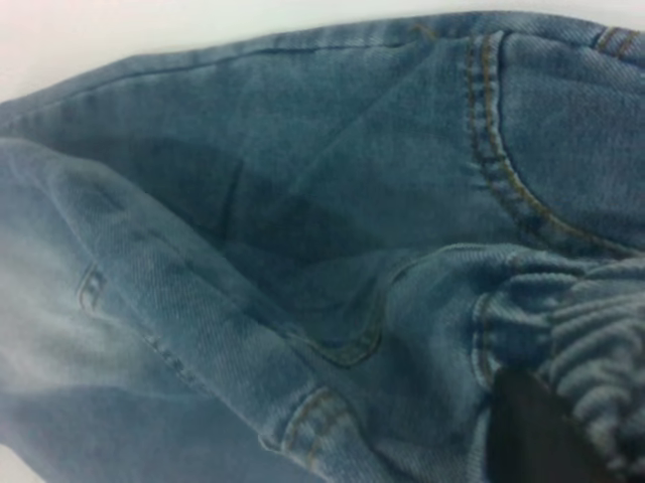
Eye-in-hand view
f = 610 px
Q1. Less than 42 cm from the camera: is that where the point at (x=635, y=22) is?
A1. yes

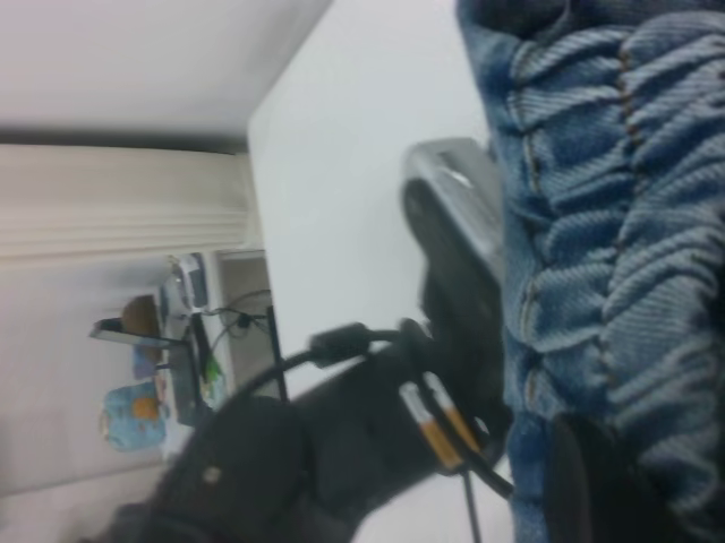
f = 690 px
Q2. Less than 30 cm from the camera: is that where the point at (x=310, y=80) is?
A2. no

